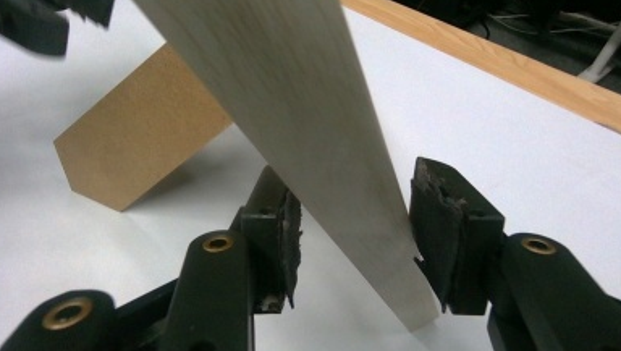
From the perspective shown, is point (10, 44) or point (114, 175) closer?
point (114, 175)

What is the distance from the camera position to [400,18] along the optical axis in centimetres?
46.6

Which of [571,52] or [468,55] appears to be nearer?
[468,55]

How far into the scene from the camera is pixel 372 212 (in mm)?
83

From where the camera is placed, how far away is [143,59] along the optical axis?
1.218ft

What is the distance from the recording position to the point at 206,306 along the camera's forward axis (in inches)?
2.13

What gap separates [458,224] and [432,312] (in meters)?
0.124

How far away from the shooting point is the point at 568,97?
1.143 feet

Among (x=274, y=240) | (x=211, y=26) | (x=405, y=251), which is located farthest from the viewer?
(x=405, y=251)

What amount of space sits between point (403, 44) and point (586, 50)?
164.7cm

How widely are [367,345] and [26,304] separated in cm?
19.1

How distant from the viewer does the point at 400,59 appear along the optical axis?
365 mm

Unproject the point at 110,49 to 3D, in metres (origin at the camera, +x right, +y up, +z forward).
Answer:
(-0.217, 0.137, 0.384)

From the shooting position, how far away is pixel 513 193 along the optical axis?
0.246 meters

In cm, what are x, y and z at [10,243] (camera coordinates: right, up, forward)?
(-19.0, -4.3, 22.8)

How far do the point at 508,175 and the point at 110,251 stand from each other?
27.9 cm

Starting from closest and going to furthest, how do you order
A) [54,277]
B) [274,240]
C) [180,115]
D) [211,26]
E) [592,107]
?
[211,26] < [274,240] < [180,115] < [54,277] < [592,107]

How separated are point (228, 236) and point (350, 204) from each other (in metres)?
0.027

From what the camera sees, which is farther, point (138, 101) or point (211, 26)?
point (138, 101)

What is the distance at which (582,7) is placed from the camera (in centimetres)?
159.5

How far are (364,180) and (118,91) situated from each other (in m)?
0.160

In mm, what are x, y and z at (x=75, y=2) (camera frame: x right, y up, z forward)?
(-131, 97, 198)

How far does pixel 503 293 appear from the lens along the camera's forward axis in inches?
2.56
